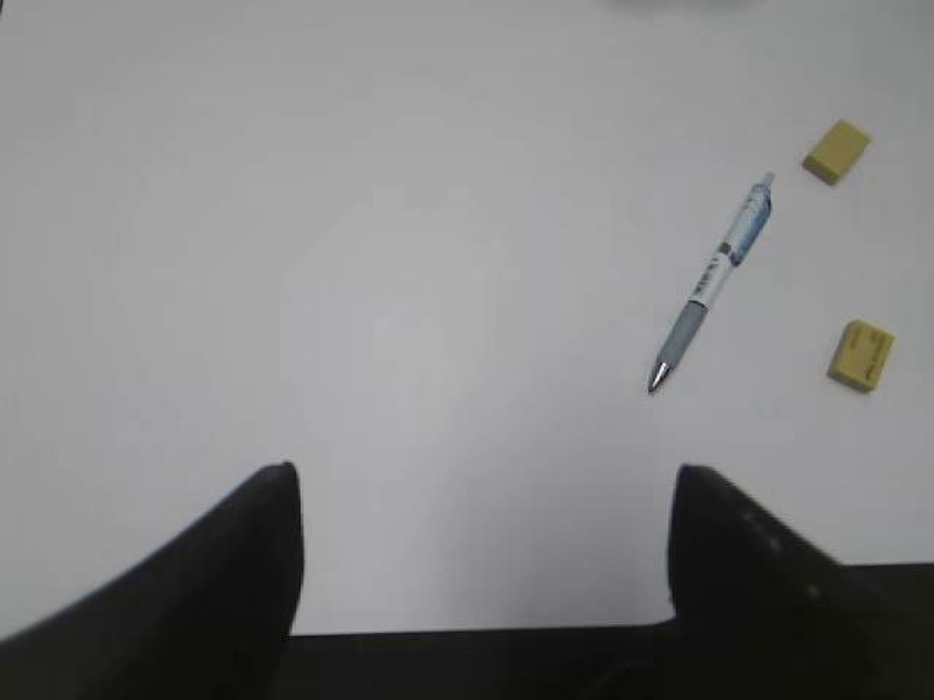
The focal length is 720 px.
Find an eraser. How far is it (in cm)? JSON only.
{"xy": [864, 349], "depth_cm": 37.7}
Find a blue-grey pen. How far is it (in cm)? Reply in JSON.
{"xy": [750, 219], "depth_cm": 40.2}
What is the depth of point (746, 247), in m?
0.401
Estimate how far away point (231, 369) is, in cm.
39.4
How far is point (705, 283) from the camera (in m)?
0.393
